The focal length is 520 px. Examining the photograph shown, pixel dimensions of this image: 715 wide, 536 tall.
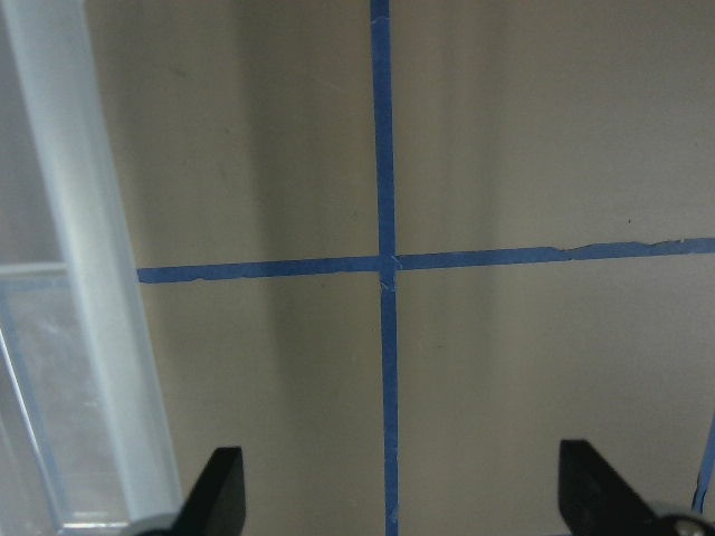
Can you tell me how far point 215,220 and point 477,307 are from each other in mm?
171

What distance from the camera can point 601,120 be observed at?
295 mm

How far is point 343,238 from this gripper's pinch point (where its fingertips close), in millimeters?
170

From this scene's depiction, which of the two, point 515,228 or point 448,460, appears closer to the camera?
point 515,228

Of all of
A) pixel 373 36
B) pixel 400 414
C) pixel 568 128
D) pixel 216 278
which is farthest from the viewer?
pixel 400 414

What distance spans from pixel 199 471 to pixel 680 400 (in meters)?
0.34

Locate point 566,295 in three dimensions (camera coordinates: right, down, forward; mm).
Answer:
(132, 17, 332)

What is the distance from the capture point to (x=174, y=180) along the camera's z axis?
29.5 cm

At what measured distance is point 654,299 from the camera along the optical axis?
337mm

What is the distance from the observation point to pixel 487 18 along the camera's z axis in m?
0.27

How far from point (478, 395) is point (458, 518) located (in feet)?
0.36

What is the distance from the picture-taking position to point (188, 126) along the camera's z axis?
11.23 inches

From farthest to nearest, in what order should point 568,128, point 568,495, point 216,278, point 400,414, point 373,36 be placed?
point 400,414, point 216,278, point 568,128, point 373,36, point 568,495

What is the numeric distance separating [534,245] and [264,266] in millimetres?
166

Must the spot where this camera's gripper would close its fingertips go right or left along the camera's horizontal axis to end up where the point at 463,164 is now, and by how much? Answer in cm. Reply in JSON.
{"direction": "right", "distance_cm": 4.8}

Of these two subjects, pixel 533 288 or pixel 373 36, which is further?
pixel 533 288

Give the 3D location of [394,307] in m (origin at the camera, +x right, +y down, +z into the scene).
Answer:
(0.022, 0.025, 0.329)

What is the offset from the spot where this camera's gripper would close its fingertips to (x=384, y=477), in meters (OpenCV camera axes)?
(0.006, 0.094, 0.216)

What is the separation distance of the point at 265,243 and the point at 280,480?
17.8 centimetres

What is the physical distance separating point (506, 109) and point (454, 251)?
87 mm

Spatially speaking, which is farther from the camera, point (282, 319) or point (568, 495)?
point (282, 319)

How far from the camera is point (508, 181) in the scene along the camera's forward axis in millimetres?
305

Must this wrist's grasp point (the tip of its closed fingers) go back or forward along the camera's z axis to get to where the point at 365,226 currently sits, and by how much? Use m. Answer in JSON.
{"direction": "forward", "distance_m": 0.150}

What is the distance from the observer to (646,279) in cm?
33.2

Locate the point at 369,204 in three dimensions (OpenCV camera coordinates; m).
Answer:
(0.005, -0.037, 0.305)

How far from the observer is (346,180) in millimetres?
299

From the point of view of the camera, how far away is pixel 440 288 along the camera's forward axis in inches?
12.84
